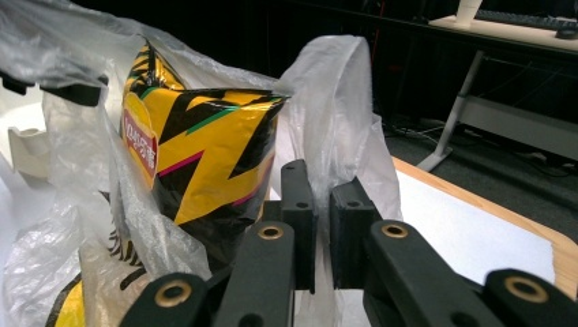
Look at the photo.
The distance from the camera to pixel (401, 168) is 45.6 cm.
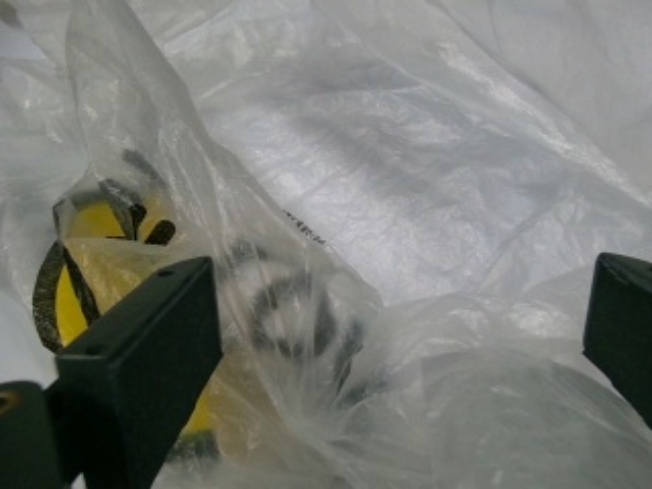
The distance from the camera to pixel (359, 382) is 13.3 cm.
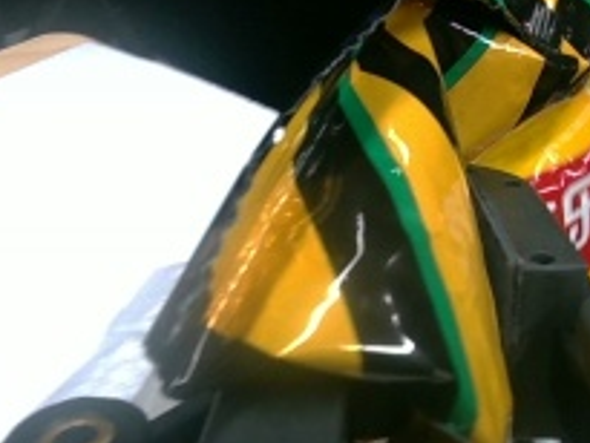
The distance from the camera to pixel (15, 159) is 36.1 cm.
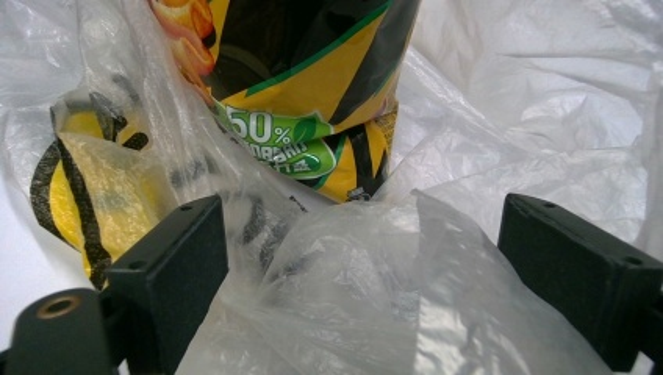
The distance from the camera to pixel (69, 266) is 13.7 cm.
